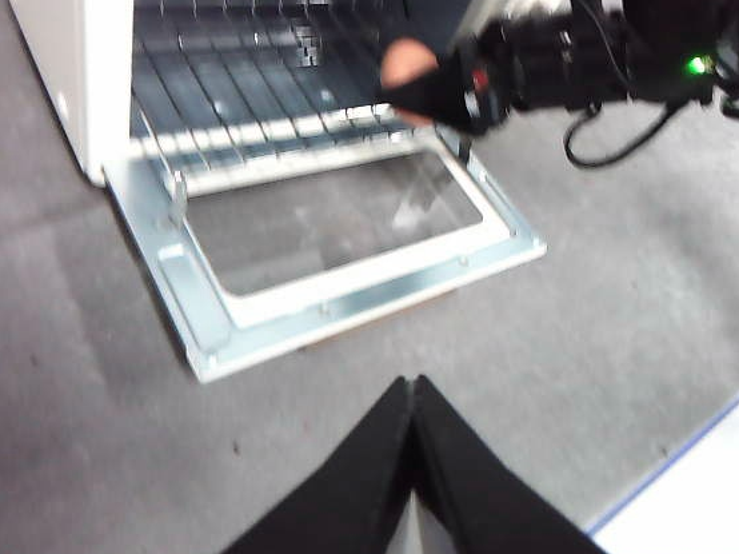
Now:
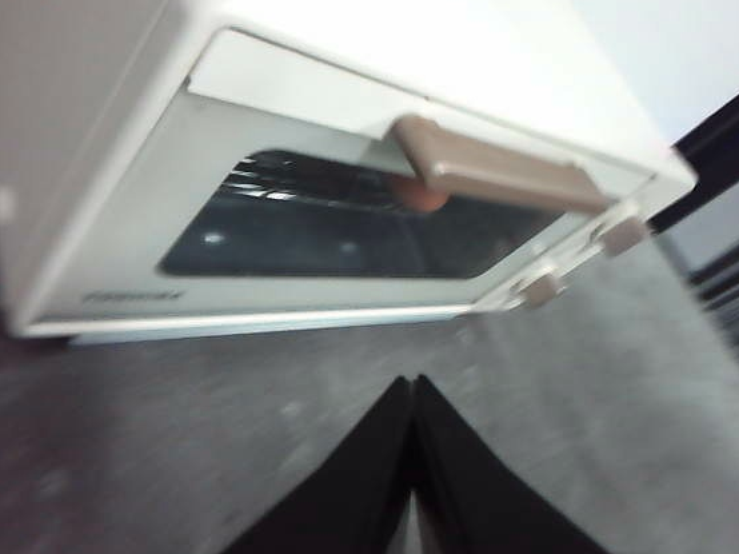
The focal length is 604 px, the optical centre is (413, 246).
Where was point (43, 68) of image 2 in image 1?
[47, 5]
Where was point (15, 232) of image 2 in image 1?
[71, 116]
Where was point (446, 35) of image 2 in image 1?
out of view
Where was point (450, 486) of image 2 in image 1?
on the gripper
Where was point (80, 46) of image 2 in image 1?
out of view
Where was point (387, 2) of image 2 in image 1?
out of view
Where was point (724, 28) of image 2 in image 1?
out of view
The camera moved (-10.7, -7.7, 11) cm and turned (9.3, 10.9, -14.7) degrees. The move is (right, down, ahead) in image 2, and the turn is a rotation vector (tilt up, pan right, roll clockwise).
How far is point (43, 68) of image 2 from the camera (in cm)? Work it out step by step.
Match in image 1: (47, 5)
Lens distortion: small
Without the rotation = (47, 5) rotated by (-9.3, -10.9, 14.7) degrees = (-28, -15)
Shift in y = -15 - 68 = -83 px
Pixels from centre = -15 - 246 = -261 px
Depth = (focal length · move down - pixels from centre · move ahead) / shift = (604 · (-7.7) - (-261) · 11) / (-83) = (-4650.8 - (-2871)) / (-83) = -1779.8 / (-83) = 21.4 cm
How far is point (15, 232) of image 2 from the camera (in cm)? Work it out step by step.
Match in image 1: (71, 116)
Lens distortion: small
Without the rotation = (71, 116) rotated by (-9.3, -10.9, 14.7) degrees = (-45, 100)
Shift in y = 100 - 232 = -132 px
Pixels from centre = 100 - 246 = -146 px
Depth = (focal length · move down - pixels from centre · move ahead) / shift = (604 · (-7.7) - (-146) · 11) / (-132) = (-4650.8 - (-1606)) / (-132) = -3044.8 / (-132) = 23.1 cm
